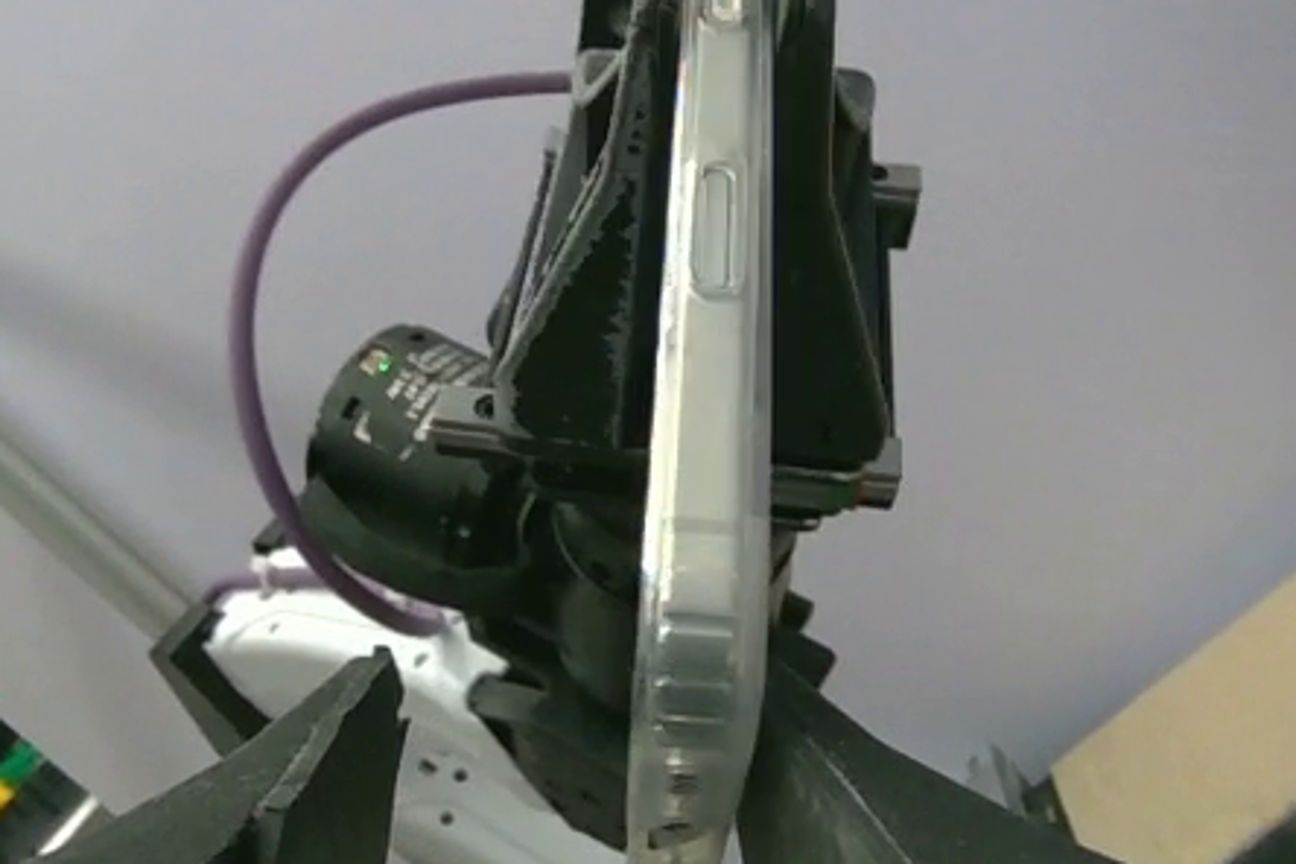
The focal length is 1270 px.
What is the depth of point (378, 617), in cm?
43.6
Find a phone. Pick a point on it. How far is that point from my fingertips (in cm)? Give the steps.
Where the fingertips would meet: at (565, 598), depth ≈ 14.8 cm
Phone: at (707, 500), depth ≈ 11.1 cm
Forward = object depth − fingertip depth = 11.1 − 14.8 = -3.7 cm
Right of the fingertips ≈ 1.3 cm
Down from the fingertips ≈ -1.5 cm
Total distance = √(forward² + right² + down²) = √((-3.7)² + 1.3² + (-1.5)²) = 4.2 cm
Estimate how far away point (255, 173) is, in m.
0.748
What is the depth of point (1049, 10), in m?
0.660
